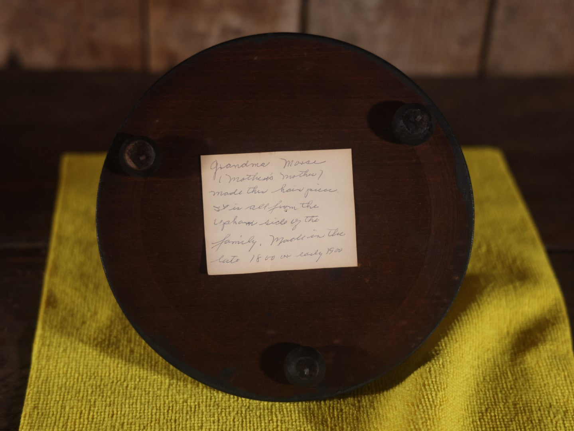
How far do you reckon the circular wooden disc @ x=295, y=300 is from pixel x=314, y=240? Tell me briefly.
Straight line: 42 mm.
What's the depth of the handwritten paper note in this frame? Answer in a sentence.
Its depth is about 531 mm.
Let me know whether the circular wooden disc is farther from the camera than 880 mm. Write 1 for yes and 0 for no.
0
Is pixel x=515, y=281 farther from the camera than pixel x=294, y=169, or is it the other way around? Answer in a sentence.
Pixel x=515, y=281 is farther.
Say the depth of pixel x=314, y=240. Answer in a sentence.
The camera is 534 mm from pixel x=314, y=240.
Depth estimate for pixel x=422, y=322, please. Tell me briefly.
About 532 mm from the camera.
